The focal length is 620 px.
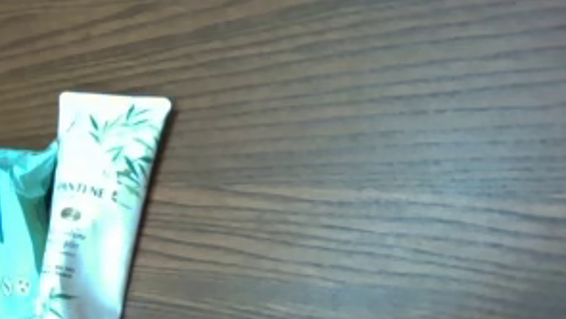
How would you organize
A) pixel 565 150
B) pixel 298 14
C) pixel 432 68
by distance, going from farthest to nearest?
1. pixel 298 14
2. pixel 432 68
3. pixel 565 150

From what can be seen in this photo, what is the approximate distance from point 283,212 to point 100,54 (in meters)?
0.167

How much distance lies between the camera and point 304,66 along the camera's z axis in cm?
38.0

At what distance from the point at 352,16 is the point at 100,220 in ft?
0.623

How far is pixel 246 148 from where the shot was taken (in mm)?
379

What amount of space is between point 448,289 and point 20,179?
26.0cm

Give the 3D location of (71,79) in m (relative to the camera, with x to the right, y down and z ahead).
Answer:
(-0.145, -0.055, 0.417)

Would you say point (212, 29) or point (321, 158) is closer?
point (321, 158)

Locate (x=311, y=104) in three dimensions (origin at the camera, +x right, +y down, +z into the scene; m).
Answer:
(0.015, -0.031, 0.375)

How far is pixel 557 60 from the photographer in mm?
349

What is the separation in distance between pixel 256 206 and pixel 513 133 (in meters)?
0.145

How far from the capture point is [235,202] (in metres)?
0.375

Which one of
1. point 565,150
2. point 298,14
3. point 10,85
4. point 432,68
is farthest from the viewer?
point 10,85

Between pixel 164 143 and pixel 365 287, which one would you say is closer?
pixel 365 287

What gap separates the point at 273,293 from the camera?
36.0 cm

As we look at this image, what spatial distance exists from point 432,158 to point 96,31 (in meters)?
0.234

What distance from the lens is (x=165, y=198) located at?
1.264 ft

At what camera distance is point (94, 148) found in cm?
36.9

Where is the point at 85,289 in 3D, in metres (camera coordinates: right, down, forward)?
(-0.115, 0.076, 0.348)

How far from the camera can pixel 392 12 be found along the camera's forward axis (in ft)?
1.228

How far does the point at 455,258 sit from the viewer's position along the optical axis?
0.342 meters

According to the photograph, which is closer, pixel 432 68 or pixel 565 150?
pixel 565 150

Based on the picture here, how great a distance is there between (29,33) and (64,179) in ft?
0.435
